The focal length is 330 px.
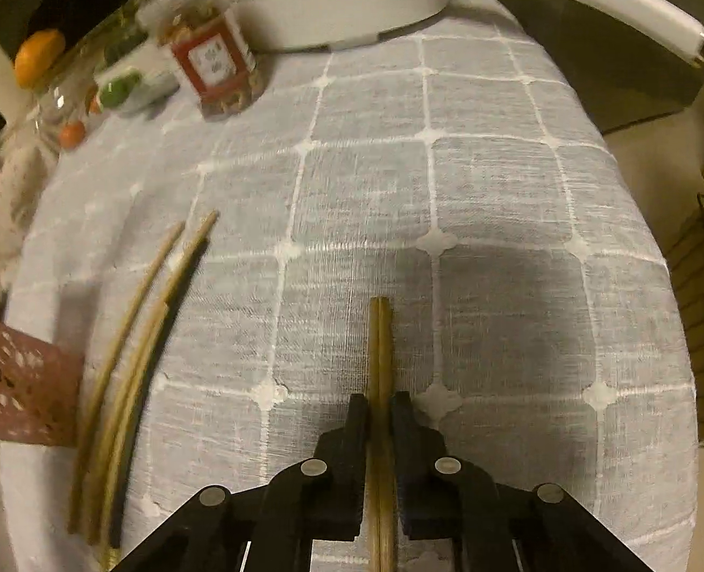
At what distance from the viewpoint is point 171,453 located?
0.439 ft

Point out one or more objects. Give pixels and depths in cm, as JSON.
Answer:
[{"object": "tablecloth", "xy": [486, 199], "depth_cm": 15.1}]

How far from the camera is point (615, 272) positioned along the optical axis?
0.403 feet

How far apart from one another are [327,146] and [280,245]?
6.9cm

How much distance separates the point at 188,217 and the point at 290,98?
0.368 ft

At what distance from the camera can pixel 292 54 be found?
0.788ft

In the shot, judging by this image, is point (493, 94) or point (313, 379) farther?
point (493, 94)

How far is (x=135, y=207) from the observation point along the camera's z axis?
207 mm

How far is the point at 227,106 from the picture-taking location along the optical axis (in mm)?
214

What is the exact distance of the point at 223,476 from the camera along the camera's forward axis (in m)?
0.125

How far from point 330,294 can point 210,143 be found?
0.159 metres

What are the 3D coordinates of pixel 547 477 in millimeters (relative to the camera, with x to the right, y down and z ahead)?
(77, 75, 98)

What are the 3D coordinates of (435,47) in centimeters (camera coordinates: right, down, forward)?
(6.1, -19.6, 21.1)

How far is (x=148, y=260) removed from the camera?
0.602 ft

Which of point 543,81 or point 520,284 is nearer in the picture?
point 520,284

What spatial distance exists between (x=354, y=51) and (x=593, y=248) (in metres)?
0.231

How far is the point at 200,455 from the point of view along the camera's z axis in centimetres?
13.1

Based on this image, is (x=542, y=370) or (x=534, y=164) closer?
(x=542, y=370)
